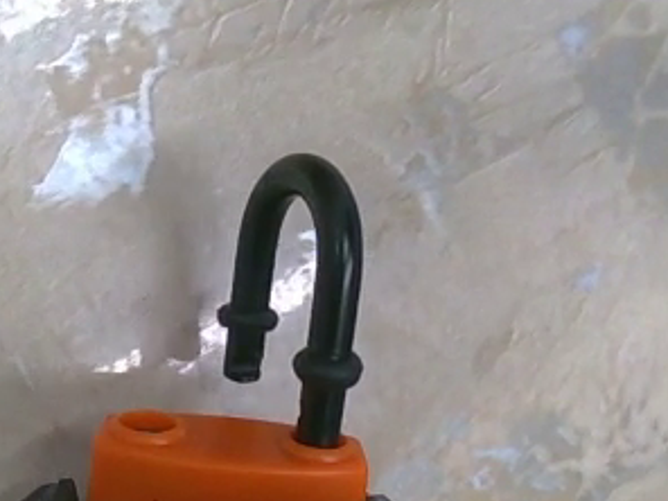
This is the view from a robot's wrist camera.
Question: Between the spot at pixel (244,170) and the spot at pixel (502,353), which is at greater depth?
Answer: spot at pixel (502,353)

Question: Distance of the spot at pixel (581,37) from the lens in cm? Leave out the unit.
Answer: 21.0

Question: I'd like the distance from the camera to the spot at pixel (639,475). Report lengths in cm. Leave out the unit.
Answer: 22.4

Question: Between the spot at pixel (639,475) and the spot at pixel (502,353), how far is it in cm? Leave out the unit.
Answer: 5.7

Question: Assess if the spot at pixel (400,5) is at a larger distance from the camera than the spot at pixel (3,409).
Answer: Yes.

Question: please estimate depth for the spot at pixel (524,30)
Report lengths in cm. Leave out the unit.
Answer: 20.2

